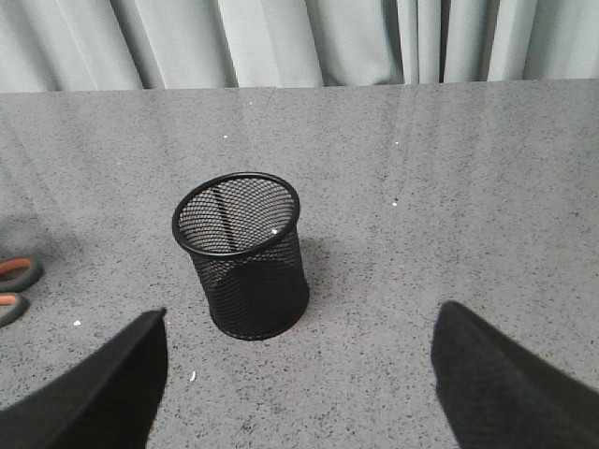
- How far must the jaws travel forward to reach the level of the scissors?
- 289 mm
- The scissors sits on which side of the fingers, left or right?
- left
